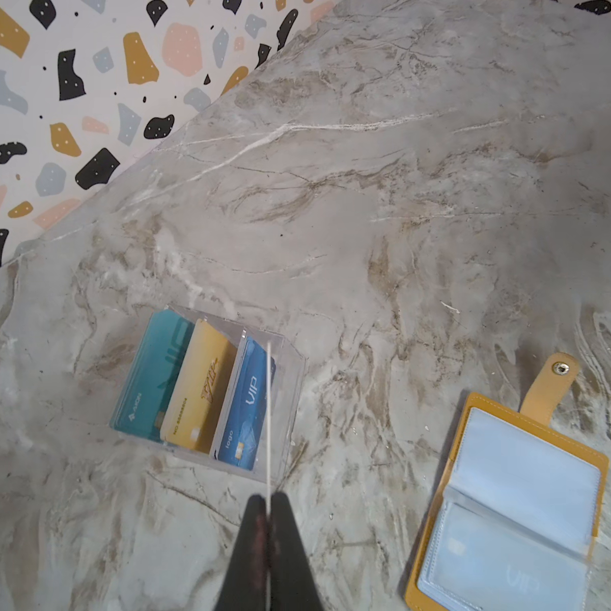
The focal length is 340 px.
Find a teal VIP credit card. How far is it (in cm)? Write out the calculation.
Location: (142, 406)
Opposite edges: (131, 366), (176, 379)
Apparent span = sqrt((176 - 131)**2 + (379 - 366)**2) = 47 px
Real span ~ 3.4 cm
Depth = focal length * real span / apparent span = 340 * 3.4 / 47 = 24.6 cm
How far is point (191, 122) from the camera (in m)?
0.459
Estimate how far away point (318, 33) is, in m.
0.510
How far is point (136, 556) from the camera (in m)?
0.269
